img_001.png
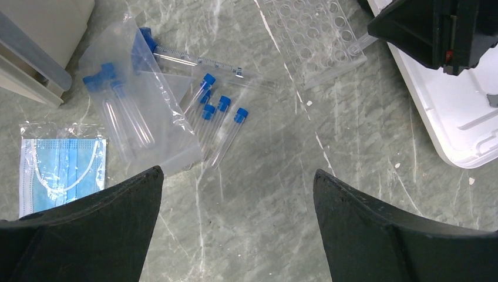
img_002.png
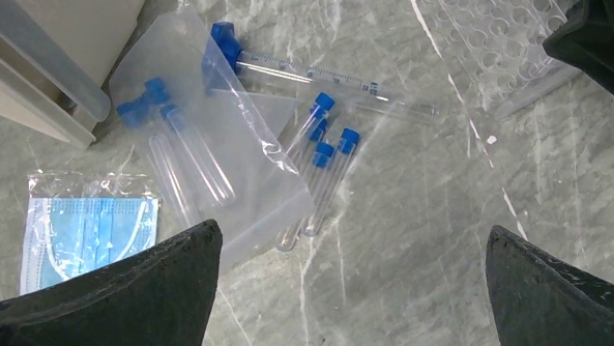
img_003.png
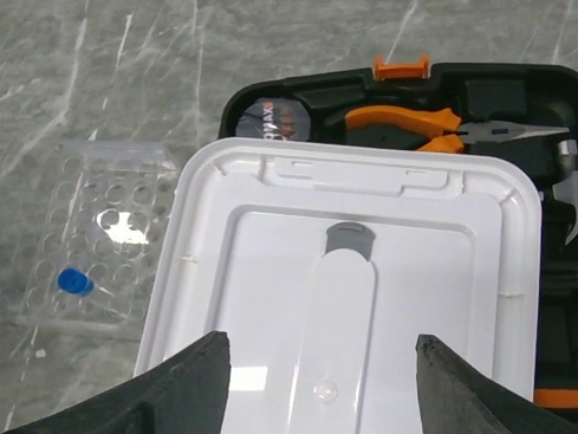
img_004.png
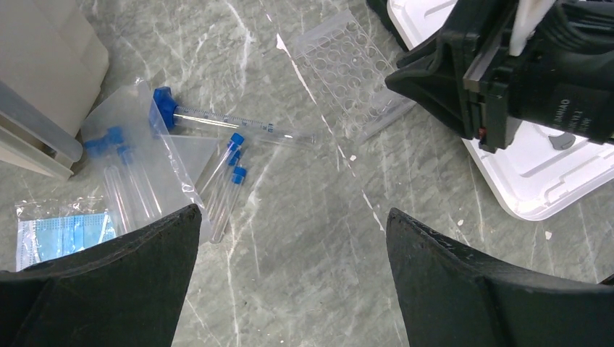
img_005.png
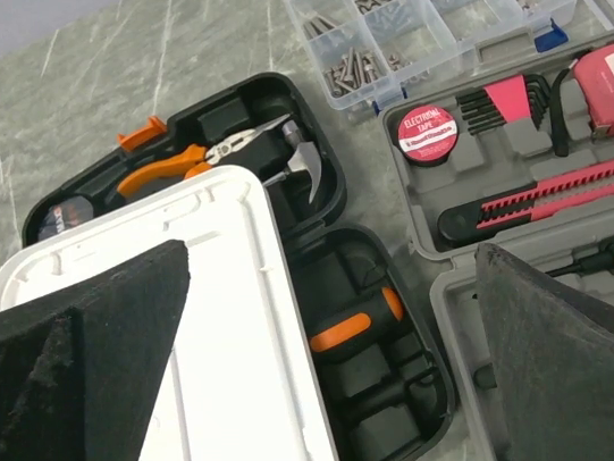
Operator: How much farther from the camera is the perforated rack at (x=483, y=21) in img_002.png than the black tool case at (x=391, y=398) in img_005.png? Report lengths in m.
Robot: 0.075m
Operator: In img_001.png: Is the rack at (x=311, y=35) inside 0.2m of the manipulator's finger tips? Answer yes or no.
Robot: no
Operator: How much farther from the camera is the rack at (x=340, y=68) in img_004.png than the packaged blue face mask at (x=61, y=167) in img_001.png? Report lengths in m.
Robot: 0.079m
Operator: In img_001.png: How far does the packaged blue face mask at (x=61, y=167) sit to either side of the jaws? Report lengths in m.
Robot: left by 0.214m
